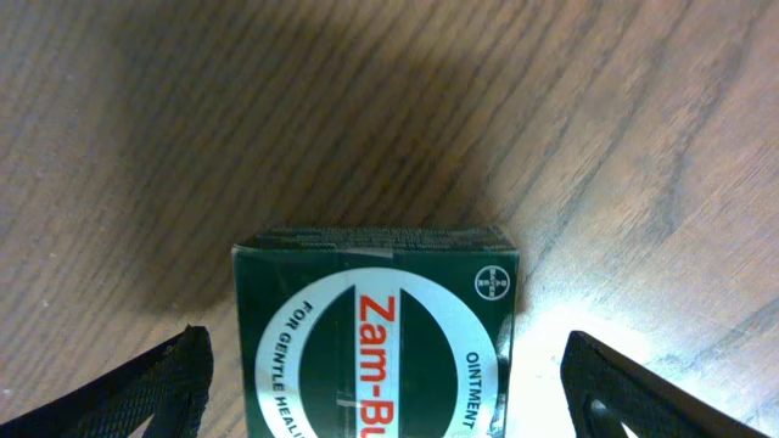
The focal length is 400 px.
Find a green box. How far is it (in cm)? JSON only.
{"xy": [377, 304], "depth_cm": 8.7}
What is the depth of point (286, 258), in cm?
8.7
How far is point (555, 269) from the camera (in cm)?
11.0
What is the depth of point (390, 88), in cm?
10.4
